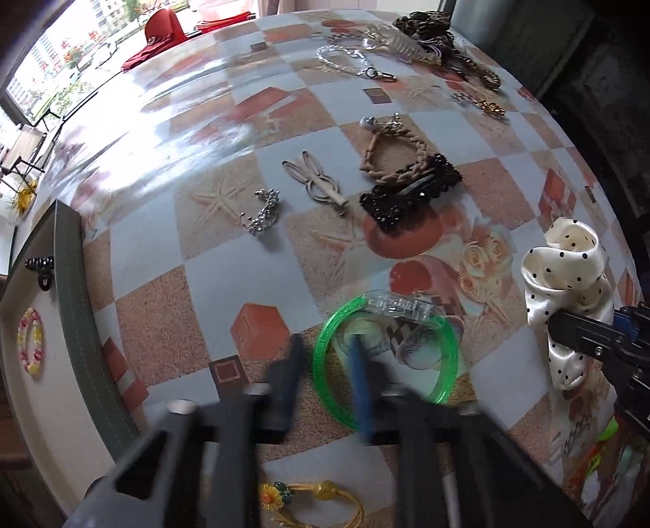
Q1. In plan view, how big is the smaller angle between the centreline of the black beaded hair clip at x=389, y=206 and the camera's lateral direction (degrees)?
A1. 36

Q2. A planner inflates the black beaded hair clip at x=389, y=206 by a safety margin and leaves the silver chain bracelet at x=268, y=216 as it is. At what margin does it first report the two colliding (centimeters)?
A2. 5.0

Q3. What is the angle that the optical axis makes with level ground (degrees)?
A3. 73

